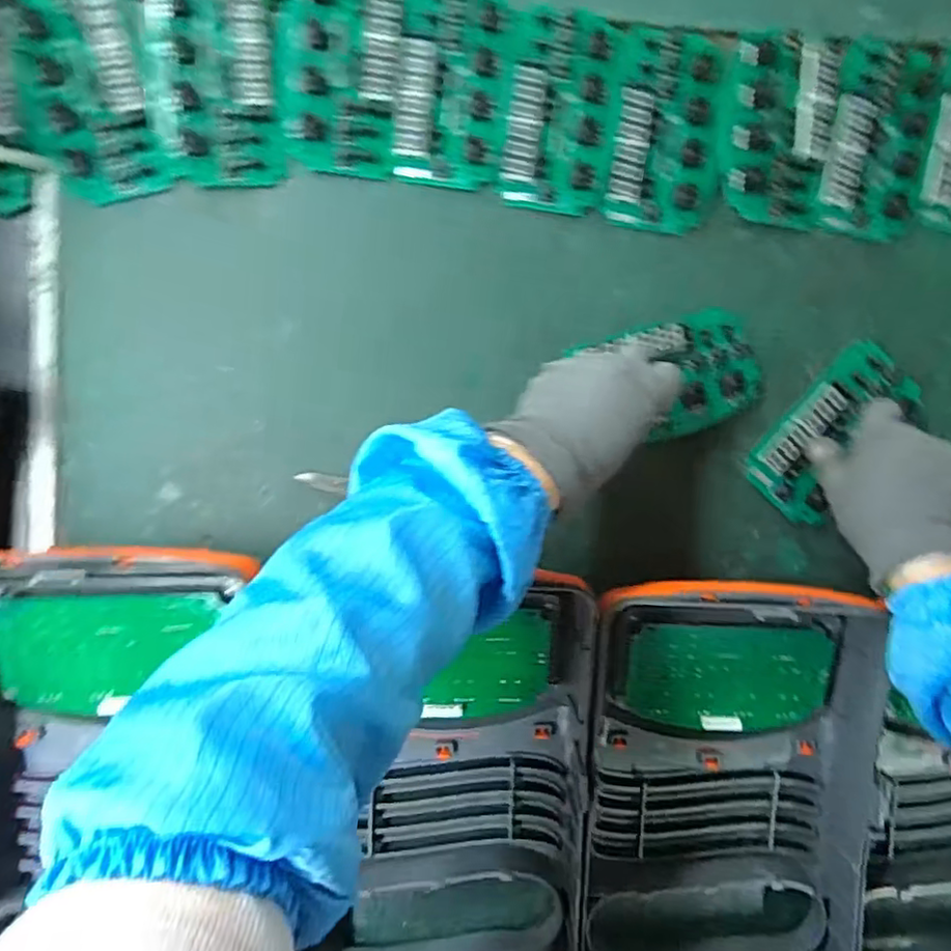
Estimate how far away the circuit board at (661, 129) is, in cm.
48.7
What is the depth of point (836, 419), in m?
0.504
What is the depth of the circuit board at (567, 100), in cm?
47.9
